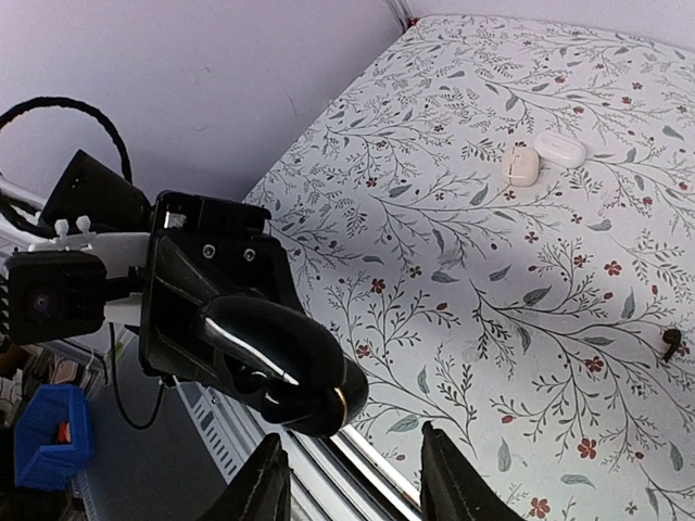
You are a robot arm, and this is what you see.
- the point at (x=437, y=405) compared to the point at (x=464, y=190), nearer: point at (x=437, y=405)
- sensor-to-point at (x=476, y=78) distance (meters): 0.520
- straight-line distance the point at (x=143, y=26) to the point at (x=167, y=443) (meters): 0.656
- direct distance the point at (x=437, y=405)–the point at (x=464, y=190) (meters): 0.250
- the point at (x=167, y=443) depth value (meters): 0.451
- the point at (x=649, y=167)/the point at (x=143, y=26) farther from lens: point at (x=143, y=26)
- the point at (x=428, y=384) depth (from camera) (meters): 0.335
